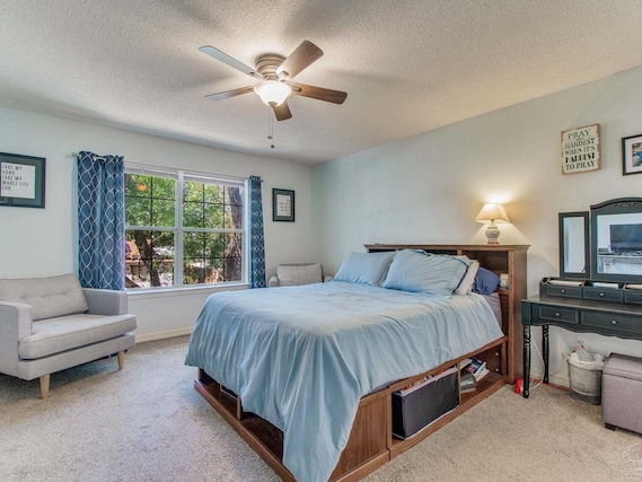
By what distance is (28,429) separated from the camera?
7.04ft

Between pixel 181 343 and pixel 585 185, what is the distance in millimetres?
4289

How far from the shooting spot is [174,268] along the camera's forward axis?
14.3ft

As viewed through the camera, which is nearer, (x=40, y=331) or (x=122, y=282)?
(x=40, y=331)

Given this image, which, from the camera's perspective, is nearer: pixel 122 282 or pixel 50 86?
pixel 50 86

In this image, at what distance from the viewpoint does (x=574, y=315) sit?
2.27 meters

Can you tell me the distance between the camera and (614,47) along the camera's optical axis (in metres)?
2.16

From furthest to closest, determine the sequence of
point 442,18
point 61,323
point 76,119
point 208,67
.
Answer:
point 76,119
point 61,323
point 208,67
point 442,18

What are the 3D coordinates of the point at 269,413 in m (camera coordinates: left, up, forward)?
(0.27, -0.89, 1.74)

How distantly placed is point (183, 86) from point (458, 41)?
2.08m

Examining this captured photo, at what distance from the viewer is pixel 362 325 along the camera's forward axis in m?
1.78

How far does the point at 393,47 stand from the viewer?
2.16 meters

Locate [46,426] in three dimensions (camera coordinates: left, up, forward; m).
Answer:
(1.77, -1.19, 2.18)

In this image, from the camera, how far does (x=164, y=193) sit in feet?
14.1

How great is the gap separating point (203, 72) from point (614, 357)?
360 cm

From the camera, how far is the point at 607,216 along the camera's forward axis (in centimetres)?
254

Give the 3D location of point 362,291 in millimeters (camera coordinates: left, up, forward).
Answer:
(-366, -444, 2917)

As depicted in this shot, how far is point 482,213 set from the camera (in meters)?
3.08

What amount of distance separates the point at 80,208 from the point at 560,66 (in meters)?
4.52

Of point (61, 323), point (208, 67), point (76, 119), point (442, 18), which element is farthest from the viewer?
point (76, 119)

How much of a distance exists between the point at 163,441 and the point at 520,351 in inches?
110

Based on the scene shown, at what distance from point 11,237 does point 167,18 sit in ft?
9.23

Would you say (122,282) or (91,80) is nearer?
(91,80)
